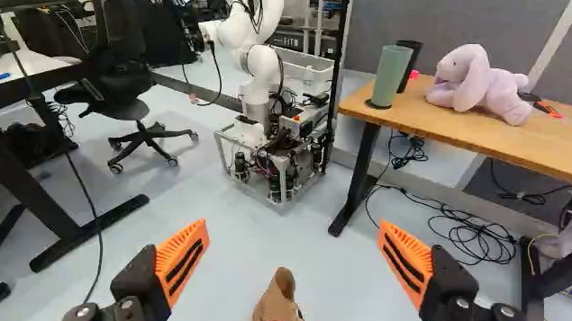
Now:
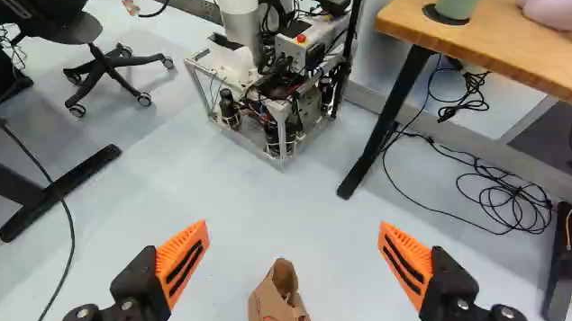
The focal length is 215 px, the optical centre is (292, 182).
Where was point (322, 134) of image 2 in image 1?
[314, 186]
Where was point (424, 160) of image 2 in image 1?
[400, 206]
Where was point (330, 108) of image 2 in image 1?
[320, 166]
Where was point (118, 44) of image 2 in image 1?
[156, 122]
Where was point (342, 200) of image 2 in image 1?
[333, 237]
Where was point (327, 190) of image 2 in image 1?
[320, 229]
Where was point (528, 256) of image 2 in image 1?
[499, 282]
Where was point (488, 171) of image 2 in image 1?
[454, 213]
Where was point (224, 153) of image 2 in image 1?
[235, 201]
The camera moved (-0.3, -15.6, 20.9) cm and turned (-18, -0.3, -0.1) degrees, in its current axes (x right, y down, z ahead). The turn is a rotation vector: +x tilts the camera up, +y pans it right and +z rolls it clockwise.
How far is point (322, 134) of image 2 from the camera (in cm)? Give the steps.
Same point in image 1: (314, 186)
Lens distortion: small
With the camera's turn undone = (314, 186) rotated by (18, 0.3, 0.1) degrees = (316, 117)
Shift in y = 117 − 134 = -17 px
Pixels from centre = 117 − 182 = -65 px
Depth = (focal length × move down − pixels from centre × move ahead) / shift = (215 × (-15.6) − (-65) × 20.9) / (-17) = (-3354 − (-1358.5)) / (-17) = -1995.5 / (-17) = 117.4 cm
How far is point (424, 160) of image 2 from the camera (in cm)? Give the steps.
Same point in image 1: (400, 206)
Lens distortion: small
With the camera's turn undone = (400, 206) rotated by (18, 0.3, 0.1) degrees = (403, 138)
Shift in y = 138 − 160 = -22 px
Pixels from centre = 138 − 182 = -44 px
Depth = (focal length × move down − pixels from centre × move ahead) / shift = (215 × (-15.6) − (-44) × 20.9) / (-22) = (-3354 − (-919.6)) / (-22) = -2434.4 / (-22) = 110.7 cm
